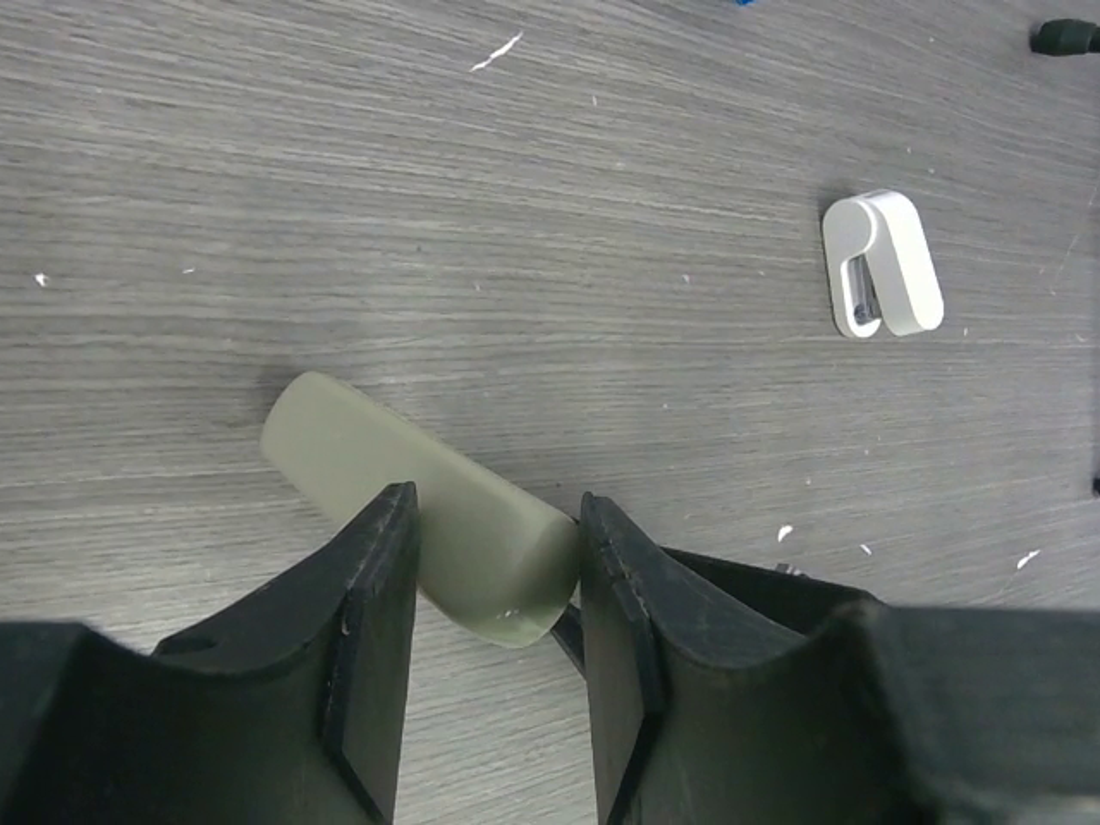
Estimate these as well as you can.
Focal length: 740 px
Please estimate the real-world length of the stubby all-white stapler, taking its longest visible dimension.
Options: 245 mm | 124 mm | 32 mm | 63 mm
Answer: 63 mm
